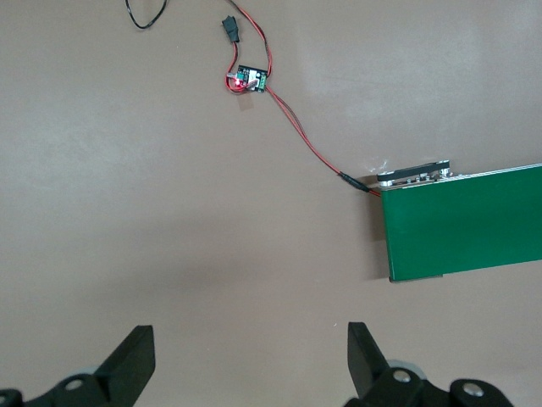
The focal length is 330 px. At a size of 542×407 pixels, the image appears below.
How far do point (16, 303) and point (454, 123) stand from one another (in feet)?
2.852

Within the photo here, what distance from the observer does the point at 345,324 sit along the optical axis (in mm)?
616

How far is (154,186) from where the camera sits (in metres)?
0.581

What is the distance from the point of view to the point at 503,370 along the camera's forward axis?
2.036 ft

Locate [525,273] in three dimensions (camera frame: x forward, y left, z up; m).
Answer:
(0.586, -0.453, -0.119)

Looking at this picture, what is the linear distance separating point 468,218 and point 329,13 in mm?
390

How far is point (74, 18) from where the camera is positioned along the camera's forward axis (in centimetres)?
53.4

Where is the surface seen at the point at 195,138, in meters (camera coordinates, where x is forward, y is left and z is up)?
(0.563, 0.135, 0.118)

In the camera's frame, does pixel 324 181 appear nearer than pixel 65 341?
Yes

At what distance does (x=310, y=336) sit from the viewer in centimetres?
62.3

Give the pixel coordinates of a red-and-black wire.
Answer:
(307, 143)

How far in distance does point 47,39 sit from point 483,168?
0.765m

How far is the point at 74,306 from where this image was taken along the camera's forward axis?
62.8 centimetres

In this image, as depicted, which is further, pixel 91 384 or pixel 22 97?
pixel 22 97

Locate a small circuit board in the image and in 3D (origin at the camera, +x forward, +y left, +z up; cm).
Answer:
(249,79), at (53.1, 3.9, 20.7)

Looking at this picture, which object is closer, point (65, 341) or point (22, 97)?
point (22, 97)

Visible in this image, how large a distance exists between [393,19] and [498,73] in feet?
0.631

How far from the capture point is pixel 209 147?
0.565 meters

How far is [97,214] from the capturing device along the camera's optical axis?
0.594m
